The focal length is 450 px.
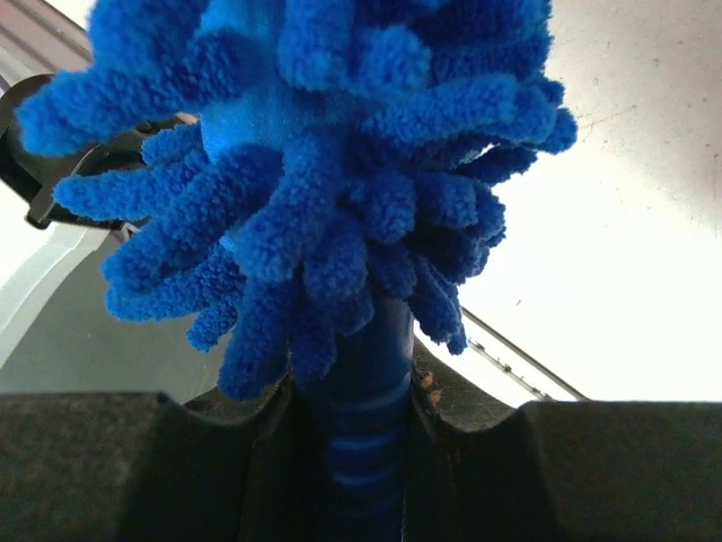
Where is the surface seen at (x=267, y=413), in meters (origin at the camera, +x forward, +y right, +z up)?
(0.073, -0.015, -0.022)

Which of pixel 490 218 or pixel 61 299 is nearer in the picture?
pixel 490 218

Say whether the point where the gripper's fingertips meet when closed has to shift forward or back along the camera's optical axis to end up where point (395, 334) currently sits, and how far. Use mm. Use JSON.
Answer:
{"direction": "back", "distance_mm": 63}

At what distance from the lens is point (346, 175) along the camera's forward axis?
0.07 meters

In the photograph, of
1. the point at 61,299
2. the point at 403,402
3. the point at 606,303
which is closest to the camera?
the point at 403,402

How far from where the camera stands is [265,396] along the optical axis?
78 millimetres

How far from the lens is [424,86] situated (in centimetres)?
6.6

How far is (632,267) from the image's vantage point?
289 millimetres

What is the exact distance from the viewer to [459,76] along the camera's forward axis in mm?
69

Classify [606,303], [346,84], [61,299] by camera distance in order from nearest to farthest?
[346,84] < [606,303] < [61,299]

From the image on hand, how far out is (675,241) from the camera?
278 mm

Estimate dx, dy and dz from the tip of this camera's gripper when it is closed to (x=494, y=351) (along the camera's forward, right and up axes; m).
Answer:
(0.183, 0.102, -0.039)

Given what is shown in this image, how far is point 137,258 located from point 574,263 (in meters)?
0.30

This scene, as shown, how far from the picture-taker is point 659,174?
274 millimetres

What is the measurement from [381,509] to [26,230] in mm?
269

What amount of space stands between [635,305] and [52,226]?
36.8cm

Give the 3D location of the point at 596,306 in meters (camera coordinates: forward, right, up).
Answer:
(0.302, 0.161, -0.021)

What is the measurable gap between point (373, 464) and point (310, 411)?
0.02 metres

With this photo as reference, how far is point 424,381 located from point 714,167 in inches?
10.86

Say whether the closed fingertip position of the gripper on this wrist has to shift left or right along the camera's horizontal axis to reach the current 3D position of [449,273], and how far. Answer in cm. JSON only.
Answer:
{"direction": "right", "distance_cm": 1.8}

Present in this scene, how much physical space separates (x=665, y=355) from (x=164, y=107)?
1.102ft

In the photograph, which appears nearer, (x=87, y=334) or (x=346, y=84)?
(x=346, y=84)

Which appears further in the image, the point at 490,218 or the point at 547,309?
the point at 547,309

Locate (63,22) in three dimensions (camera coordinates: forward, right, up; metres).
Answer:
(0.400, -0.267, 0.229)

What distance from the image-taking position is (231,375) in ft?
0.23

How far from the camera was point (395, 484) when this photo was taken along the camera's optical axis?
95 mm

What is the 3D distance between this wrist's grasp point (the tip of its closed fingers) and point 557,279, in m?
0.21
